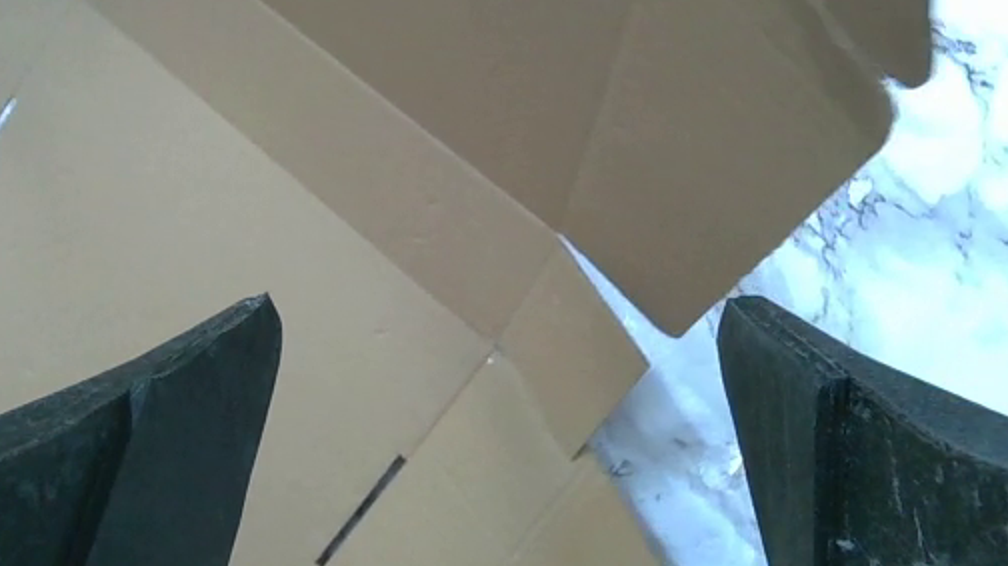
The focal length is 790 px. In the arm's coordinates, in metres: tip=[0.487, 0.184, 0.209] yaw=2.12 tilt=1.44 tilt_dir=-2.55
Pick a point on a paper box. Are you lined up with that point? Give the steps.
Paper box: at (399, 11)
Where the gripper would land if lowered vertically: (675, 503)
Gap right in the image ~ -0.045 m
Gap up in the image ~ 0.122 m
Image right, in the arm's axes = (cos(yaw), sin(yaw)) = (cos(2.12), sin(2.12)) = (-0.522, 0.853)
Image up, in the arm's axes = (-sin(yaw), cos(yaw)) = (-0.853, -0.522)
Move = gap right * image right + gap up * image up = -0.045 * (-0.522, 0.853) + 0.122 * (-0.853, -0.522) = (-0.081, -0.102) m
Goal = tip + move = (0.487, 0.184) + (-0.081, -0.102) = (0.406, 0.082) m
Distance to move = sqrt((-0.081)**2 + (-0.102)**2) = 0.130 m
Lined up (within 0.02 m)? 0.130 >= 0.02, so no
